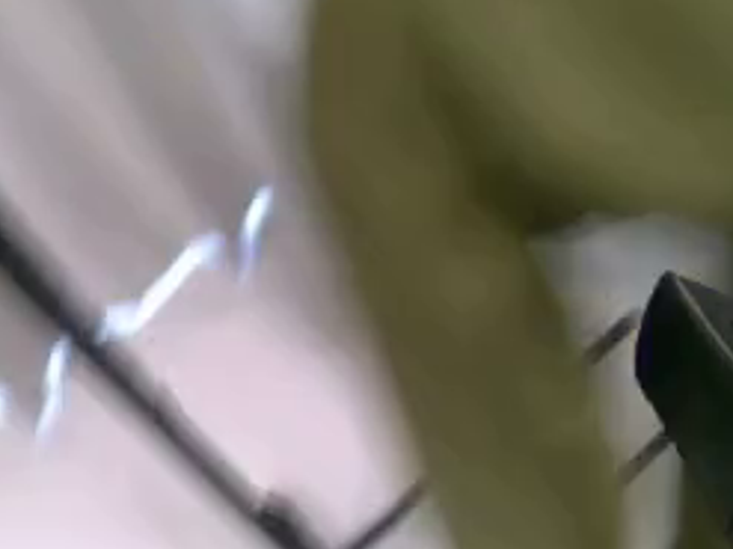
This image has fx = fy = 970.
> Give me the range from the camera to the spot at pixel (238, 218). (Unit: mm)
Around 1615 mm.
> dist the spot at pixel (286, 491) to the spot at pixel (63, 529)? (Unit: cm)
Around 35.5 cm.
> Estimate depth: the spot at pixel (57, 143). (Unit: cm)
Around 134.4 cm.
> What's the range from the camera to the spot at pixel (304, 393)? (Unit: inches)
Around 54.5 in.
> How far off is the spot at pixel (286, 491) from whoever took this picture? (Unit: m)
Around 1.290 m.
